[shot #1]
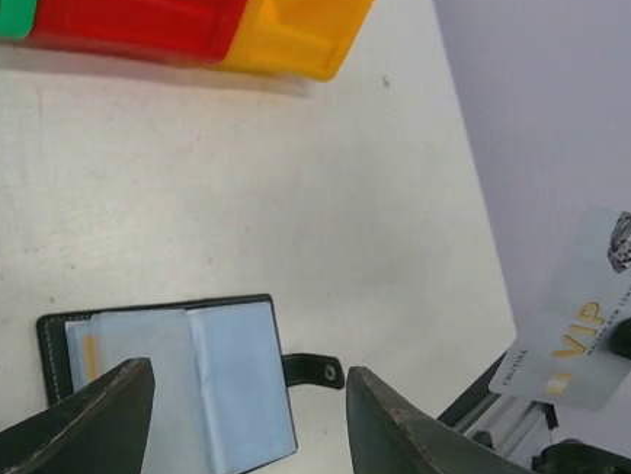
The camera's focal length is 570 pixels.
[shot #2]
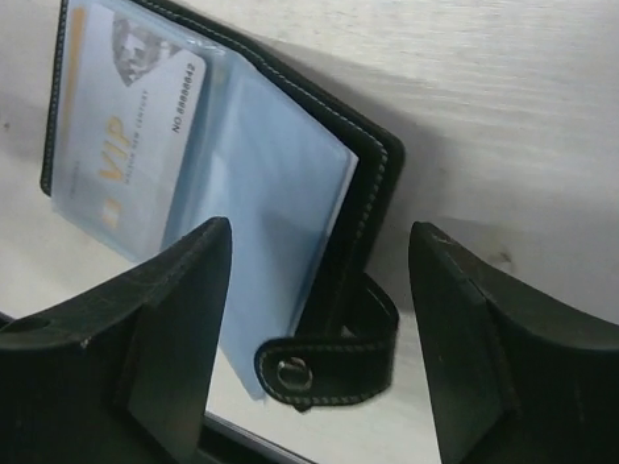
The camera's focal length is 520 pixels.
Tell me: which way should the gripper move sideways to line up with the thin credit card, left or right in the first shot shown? right
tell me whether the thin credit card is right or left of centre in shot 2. left
